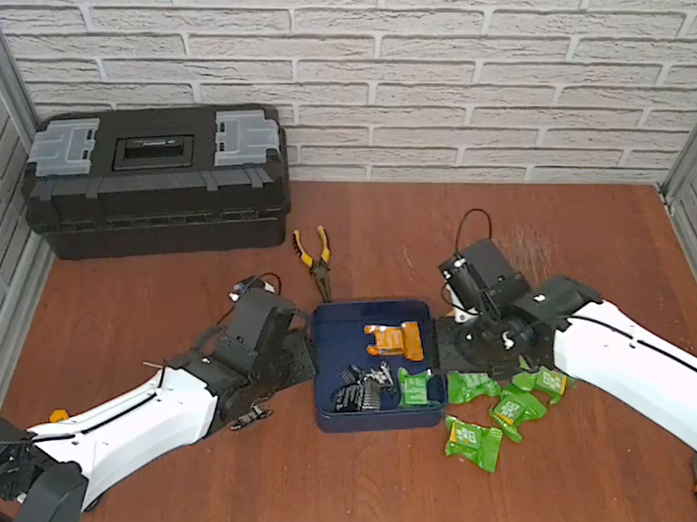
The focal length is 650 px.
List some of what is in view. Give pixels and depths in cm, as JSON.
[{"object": "green cookie packet front", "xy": [513, 408], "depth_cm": 92.7}, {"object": "black toolbox grey latches", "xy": [173, 178], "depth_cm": 99.9}, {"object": "yellow handled needle-nose pliers", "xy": [320, 266], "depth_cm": 110.3}, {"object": "small green cookie packet", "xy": [415, 387], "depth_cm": 94.2}]
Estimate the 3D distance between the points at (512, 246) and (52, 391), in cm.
78.3
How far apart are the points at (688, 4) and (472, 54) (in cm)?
32.6
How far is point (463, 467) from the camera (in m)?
0.899
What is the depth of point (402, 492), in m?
0.872
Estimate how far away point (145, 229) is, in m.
1.030
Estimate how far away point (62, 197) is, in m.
0.989
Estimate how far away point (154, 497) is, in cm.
86.1
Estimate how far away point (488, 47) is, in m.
1.049
